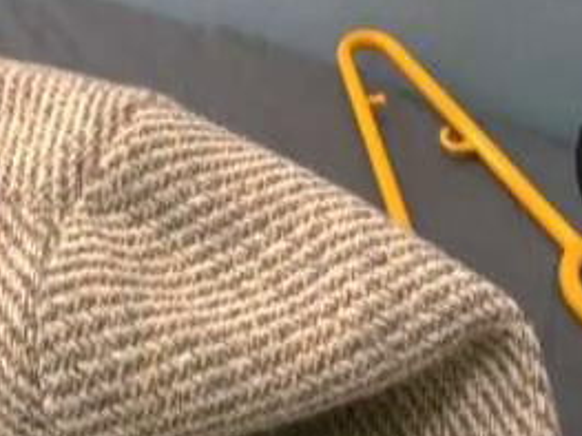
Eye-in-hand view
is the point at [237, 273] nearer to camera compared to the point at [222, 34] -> yep
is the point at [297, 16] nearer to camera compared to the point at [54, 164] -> nope
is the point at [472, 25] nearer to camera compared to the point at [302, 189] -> nope
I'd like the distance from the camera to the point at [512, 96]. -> about 56.3 cm
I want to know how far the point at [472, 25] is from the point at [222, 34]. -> about 20.4 cm
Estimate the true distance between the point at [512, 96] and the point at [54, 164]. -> about 42.9 cm
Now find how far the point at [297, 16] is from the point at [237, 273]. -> about 41.5 cm
